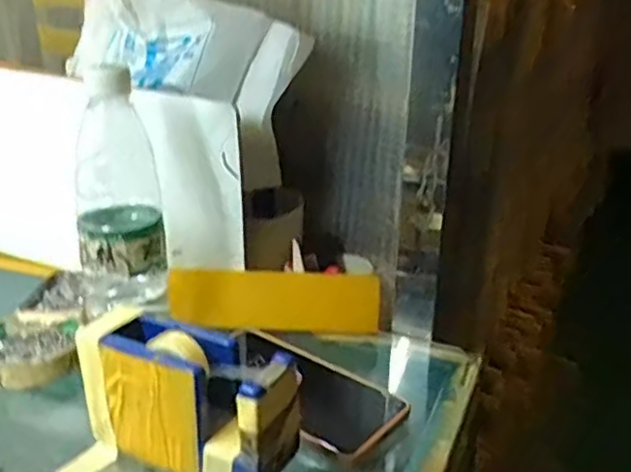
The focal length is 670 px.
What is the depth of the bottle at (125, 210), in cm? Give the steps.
Edge pixels: (113, 66), (127, 303)
True size: about 18.2 cm
Apparent size = sqrt((127 - 113)^2 + (303 - 66)^2) = 237 px
Distance = focal length * true size / apparent size = 670 * 18.2 / 237 = 51.5 cm
